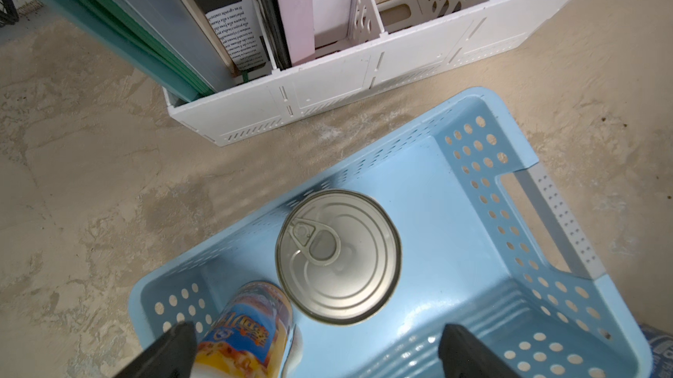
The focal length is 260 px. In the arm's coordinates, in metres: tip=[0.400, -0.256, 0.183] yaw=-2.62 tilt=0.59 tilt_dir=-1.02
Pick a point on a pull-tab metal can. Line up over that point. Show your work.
Pull-tab metal can: pixel (336, 255)
Going straight down, the gripper lands at: (324, 297)
Error right in the picture ≈ 0.007 m
Error up in the picture ≈ 0.022 m
Picture right, in the arm's axes = (cos(yaw), sin(yaw)) = (cos(-2.62), sin(-2.62)) = (-0.867, -0.498)
Picture up, in the arm's axes = (-sin(yaw), cos(yaw)) = (0.498, -0.867)
Move = error right * picture right + error up * picture up = 0.007 * (-0.867, -0.498) + 0.022 * (0.498, -0.867) = (0.005, -0.023) m
Goal = tip + move = (0.400, -0.256) + (0.005, -0.023) = (0.405, -0.279) m
Length of the move = sqrt(0.005^2 + (-0.023)^2) = 0.024 m
Lined up before moving (within 0.02 m)? 0.024 >= 0.02, so no
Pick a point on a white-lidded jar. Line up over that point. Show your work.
White-lidded jar: pixel (250, 325)
Going straight down, the gripper lands at: (324, 297)
Error right in the picture ≈ -0.048 m
Error up in the picture ≈ -0.023 m
Picture right, in the arm's axes = (cos(yaw), sin(yaw)) = (cos(-2.62), sin(-2.62)) = (-0.867, -0.498)
Picture up, in the arm's axes = (-sin(yaw), cos(yaw)) = (0.498, -0.867)
Move = error right * picture right + error up * picture up = -0.048 * (-0.867, -0.498) + (-0.023) * (0.498, -0.867) = (0.030, 0.044) m
Goal = tip + move = (0.400, -0.256) + (0.030, 0.044) = (0.430, -0.212) m
Length of the move = sqrt(0.030^2 + 0.044^2) = 0.053 m
Lined up before moving (within 0.02 m)? 0.053 >= 0.02, so no
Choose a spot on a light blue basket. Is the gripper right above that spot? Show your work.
Light blue basket: pixel (556, 225)
Going straight down, the gripper lands at: (324, 297)
Error right in the picture ≈ 0.158 m
Error up in the picture ≈ 0.037 m
Picture right, in the arm's axes = (cos(yaw), sin(yaw)) = (cos(-2.62), sin(-2.62)) = (-0.867, -0.498)
Picture up, in the arm's axes = (-sin(yaw), cos(yaw)) = (0.498, -0.867)
Move = error right * picture right + error up * picture up = 0.158 * (-0.867, -0.498) + 0.037 * (0.498, -0.867) = (-0.119, -0.111) m
Goal = tip + move = (0.400, -0.256) + (-0.119, -0.111) = (0.281, -0.367) m
Length of the move = sqrt((-0.119)^2 + (-0.111)^2) = 0.163 m
Lined up (within 0.02 m)? 0.163 >= 0.02, so no
